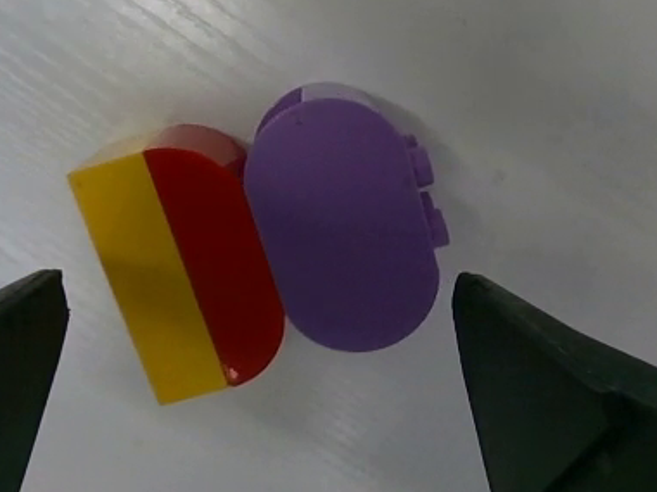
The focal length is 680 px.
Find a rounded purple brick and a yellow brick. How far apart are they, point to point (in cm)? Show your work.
Rounded purple brick: pixel (341, 214), depth ~ 15.5 cm
Yellow brick: pixel (130, 282), depth ~ 16.1 cm
Gap in the image plane ~ 5.2 cm
Depth gap = 16.1 - 15.5 = 0.6 cm
Total distance = sqrt(gap in the image plane**2 + depth gap**2) = sqrt(5.2**2 + 0.6**2) = 5.2 cm
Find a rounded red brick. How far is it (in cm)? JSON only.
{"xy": [220, 249], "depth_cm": 15.8}
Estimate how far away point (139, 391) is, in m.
0.20
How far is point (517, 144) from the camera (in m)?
0.18
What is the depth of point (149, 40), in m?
0.17
